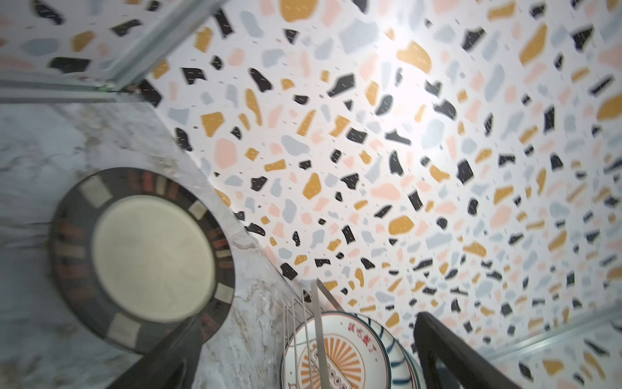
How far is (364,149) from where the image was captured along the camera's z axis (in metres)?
0.493

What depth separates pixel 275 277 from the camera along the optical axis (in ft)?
1.768

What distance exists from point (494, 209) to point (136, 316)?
0.751m

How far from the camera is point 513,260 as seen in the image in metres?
0.630

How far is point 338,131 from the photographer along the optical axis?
476 millimetres

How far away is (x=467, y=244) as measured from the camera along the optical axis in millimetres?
604

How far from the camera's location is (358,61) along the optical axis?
423 millimetres

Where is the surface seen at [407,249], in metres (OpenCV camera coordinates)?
(0.278, 0.115, 0.604)

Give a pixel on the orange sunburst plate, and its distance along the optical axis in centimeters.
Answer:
(363, 336), 39.4 centimeters

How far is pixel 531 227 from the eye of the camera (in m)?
0.591

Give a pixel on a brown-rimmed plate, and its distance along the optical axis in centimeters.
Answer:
(151,259), 26.9 centimeters

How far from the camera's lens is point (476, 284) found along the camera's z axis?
659 millimetres

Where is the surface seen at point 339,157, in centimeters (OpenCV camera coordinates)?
(7.5, -10.1, 49.8)

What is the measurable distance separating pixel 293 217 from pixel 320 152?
0.166 m

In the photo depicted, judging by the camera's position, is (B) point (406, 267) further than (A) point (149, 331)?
Yes

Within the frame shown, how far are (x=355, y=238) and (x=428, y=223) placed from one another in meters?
0.194

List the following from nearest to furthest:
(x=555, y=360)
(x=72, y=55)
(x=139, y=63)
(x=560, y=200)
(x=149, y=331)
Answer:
1. (x=149, y=331)
2. (x=72, y=55)
3. (x=139, y=63)
4. (x=560, y=200)
5. (x=555, y=360)

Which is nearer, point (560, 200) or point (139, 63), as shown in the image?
point (139, 63)

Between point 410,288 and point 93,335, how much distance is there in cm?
69.7
